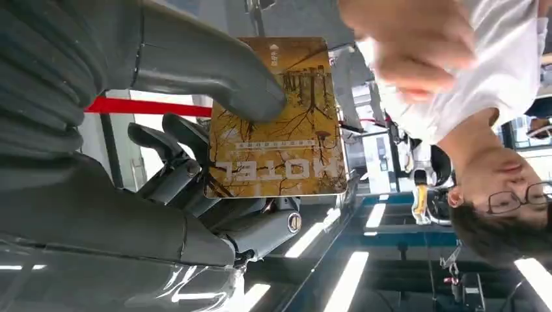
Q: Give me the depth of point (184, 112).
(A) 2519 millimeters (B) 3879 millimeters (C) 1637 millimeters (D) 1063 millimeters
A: D
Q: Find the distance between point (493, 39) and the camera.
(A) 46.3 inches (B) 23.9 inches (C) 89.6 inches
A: B
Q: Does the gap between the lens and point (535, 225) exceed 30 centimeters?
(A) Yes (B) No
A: A
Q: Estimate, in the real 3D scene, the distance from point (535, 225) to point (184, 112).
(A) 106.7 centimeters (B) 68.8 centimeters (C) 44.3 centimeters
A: A
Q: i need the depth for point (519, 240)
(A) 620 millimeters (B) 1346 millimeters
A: A
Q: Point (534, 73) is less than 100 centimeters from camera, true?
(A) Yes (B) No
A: A
